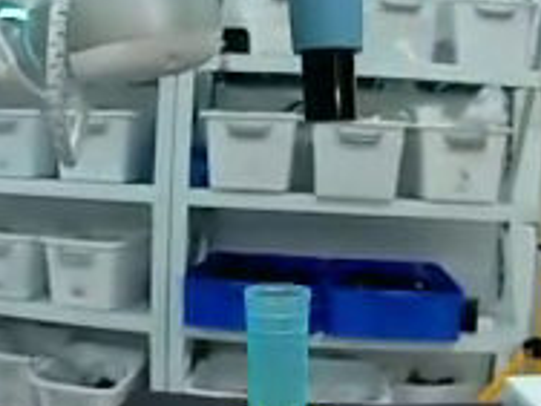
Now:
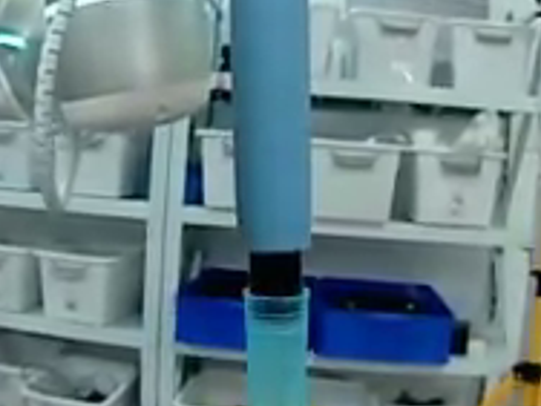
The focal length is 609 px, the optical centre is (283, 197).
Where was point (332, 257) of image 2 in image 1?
[339, 237]
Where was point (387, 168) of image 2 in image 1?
[391, 145]
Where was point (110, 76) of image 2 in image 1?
[122, 23]
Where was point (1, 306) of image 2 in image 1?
[7, 295]
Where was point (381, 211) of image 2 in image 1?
[387, 189]
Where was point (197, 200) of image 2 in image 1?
[202, 182]
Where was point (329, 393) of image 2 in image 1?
[339, 374]
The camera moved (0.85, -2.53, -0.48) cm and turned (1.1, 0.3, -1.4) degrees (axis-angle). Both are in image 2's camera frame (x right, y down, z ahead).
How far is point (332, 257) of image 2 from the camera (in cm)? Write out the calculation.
In image 1: (339, 237)
Lens distortion: small
Corrected for the turn = (339, 237) rotated by (-1.1, -0.3, 1.4) degrees = (335, 250)
Disparity in y = 250 - 257 = -7 px, too small to triangulate
Depth ≈ 237.2 cm
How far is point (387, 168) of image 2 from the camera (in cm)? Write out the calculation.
In image 1: (391, 145)
Lens distortion: small
Corrected for the turn = (391, 145) rotated by (-1.1, -0.3, 1.4) degrees = (389, 159)
Disparity in y = 159 - 168 = -9 px, too small to triangulate
Depth ≈ 173.8 cm
